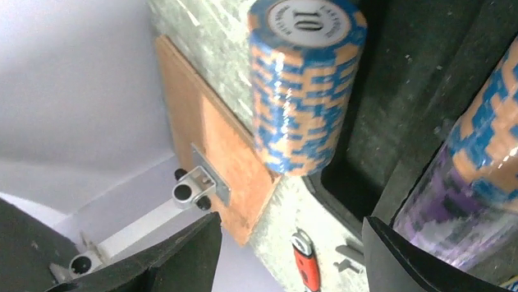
With respect to the gripper tips, the lateral displacement of the wooden board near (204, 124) is 12.6cm left.
The lateral offset of the red-handled wrench from the gripper fingertips is 0.5cm right.
